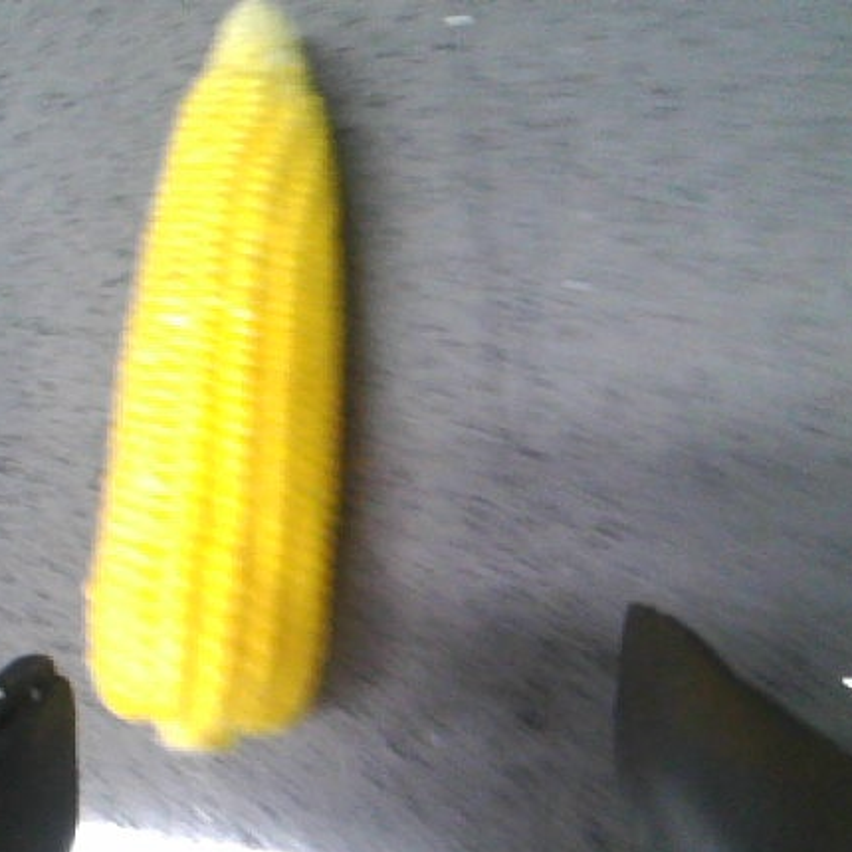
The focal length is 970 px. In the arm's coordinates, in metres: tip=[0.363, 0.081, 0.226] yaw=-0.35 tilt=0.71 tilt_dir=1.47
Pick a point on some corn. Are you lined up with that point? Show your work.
Corn: pixel (209, 583)
Spot straight below the gripper: (461, 747)
Error right in the image ≈ -0.043 m
Error up in the image ≈ 0.031 m
Image right, in the arm's axes = (cos(yaw), sin(yaw)) = (cos(-0.35), sin(-0.35)) = (0.939, -0.343)
Image up, in the arm's axes = (-sin(yaw), cos(yaw)) = (0.343, 0.939)
Move = error right × image right + error up × image up = -0.043 × (0.939, -0.343) + 0.031 × (0.343, 0.939) = (-0.030, 0.044) m
New position = tip + move = (0.363, 0.081) + (-0.030, 0.044) = (0.333, 0.125) m
Length of the move = √((-0.030)² + 0.044²) = 0.053 m
Lined up (within 0.02 m)? 0.053 ≥ 0.02, so no
